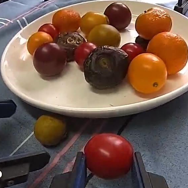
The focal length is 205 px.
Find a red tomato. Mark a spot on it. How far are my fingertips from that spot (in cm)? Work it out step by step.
Where the fingertips would meet: at (111, 162), depth ≈ 12.9 cm
Red tomato: at (108, 155), depth ≈ 11.5 cm
Forward = object depth - fingertip depth = 11.5 - 12.9 = -1.4 cm
Right of the fingertips ≈ -0.2 cm
Down from the fingertips ≈ -0.8 cm
Total distance = √(forward² + right² + down²) = √((-1.4)² + (-0.2)² + (-0.8)²) = 1.6 cm
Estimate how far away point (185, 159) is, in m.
0.155
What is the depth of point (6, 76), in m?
0.193
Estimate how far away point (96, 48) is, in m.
0.198
